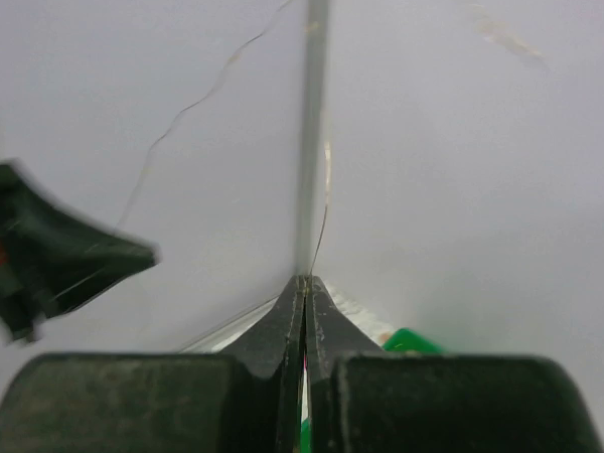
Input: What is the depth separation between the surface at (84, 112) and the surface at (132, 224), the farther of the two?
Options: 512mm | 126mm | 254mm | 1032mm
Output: 126mm
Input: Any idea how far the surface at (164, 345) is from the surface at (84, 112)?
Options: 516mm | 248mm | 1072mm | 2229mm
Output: 516mm
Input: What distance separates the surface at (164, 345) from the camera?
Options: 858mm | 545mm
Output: 858mm
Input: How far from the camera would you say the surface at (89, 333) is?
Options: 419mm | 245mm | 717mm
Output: 717mm
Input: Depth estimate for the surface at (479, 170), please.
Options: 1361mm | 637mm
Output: 637mm
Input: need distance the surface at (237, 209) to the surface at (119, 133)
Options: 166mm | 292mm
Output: 292mm
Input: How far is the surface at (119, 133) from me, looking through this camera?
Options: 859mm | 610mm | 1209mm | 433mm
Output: 610mm
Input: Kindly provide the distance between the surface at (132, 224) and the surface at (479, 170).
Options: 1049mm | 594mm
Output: 594mm
